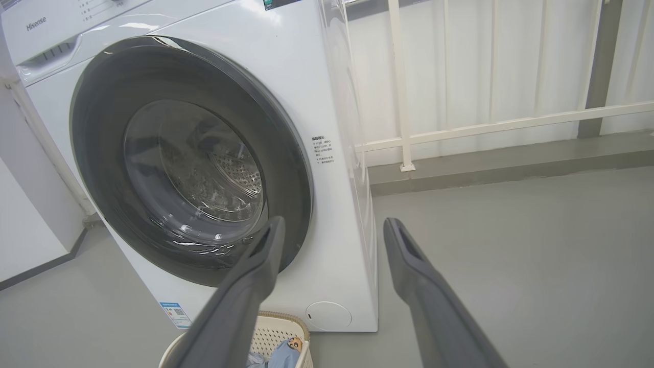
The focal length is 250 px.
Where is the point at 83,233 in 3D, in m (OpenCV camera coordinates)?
(-1.753, 0.216, 1.755)

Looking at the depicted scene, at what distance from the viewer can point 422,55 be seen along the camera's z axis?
1.180m

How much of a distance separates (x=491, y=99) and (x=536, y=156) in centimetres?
34.5

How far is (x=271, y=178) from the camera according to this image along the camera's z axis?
0.432 metres

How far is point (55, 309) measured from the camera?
40.45 inches

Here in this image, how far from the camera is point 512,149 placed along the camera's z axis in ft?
4.241

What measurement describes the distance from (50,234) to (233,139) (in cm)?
170.8

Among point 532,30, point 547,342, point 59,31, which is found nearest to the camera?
point 59,31

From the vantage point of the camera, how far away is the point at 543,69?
1052mm

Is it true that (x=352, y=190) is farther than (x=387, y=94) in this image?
No

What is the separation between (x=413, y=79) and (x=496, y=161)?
22.57 inches

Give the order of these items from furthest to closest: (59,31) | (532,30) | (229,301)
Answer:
(532,30) > (59,31) > (229,301)

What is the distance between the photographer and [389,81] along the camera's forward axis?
125.6 centimetres

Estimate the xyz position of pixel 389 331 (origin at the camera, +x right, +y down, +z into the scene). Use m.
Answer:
(0.160, 0.323, 0.625)

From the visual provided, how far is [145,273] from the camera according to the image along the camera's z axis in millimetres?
650

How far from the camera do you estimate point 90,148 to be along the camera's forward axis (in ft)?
1.554

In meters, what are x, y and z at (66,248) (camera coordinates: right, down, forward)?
(-1.566, 0.271, 1.455)

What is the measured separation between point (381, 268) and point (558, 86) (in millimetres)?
1194

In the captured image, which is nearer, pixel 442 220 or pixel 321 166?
pixel 321 166

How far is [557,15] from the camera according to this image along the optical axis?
984 mm

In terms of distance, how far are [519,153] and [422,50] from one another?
70.0cm

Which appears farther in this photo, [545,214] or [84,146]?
[545,214]

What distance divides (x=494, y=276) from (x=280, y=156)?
2.266ft
